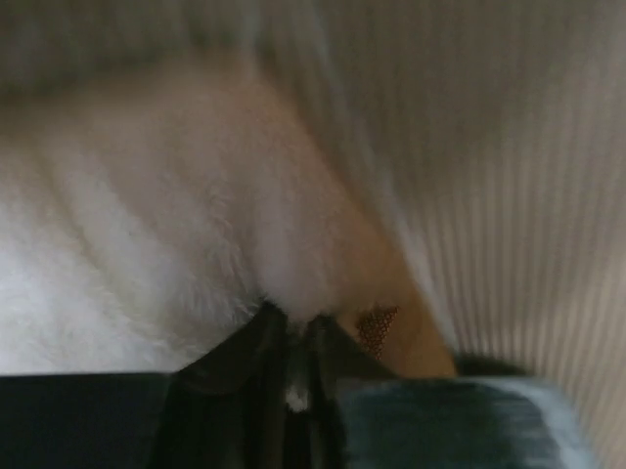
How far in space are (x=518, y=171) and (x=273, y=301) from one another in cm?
8.7

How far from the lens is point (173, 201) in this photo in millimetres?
121

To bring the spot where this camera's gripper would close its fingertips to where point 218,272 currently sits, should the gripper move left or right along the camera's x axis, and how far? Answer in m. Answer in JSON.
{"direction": "left", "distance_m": 0.025}

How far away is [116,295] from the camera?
0.128m

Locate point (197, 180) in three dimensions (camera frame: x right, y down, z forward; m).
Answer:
(-0.038, -0.018, 0.119)

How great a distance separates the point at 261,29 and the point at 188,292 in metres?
0.084

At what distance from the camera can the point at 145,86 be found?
0.113 m

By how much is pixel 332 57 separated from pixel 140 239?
0.082 m

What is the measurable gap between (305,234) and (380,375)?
0.192 ft

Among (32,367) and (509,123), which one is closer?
(509,123)

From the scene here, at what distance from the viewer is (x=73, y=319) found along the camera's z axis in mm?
129

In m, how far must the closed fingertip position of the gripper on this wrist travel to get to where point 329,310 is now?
0.023

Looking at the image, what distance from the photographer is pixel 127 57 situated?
0.364 feet

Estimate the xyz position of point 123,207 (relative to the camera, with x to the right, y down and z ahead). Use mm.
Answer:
(-62, -10, 121)

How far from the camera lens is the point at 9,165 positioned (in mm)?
116

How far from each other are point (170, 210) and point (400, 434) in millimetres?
103

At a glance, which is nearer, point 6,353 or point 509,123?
point 509,123

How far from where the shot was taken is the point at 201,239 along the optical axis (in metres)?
0.124

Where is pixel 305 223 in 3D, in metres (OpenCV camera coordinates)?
(-0.004, -0.005, 0.124)

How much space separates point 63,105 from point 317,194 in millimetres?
82

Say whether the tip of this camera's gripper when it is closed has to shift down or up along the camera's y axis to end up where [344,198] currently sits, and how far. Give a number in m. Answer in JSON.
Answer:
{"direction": "up", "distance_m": 0.037}

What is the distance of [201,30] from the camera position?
107 mm

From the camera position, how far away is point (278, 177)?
0.120m

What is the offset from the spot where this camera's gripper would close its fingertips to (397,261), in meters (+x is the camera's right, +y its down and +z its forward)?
(0.036, -0.016, -0.012)
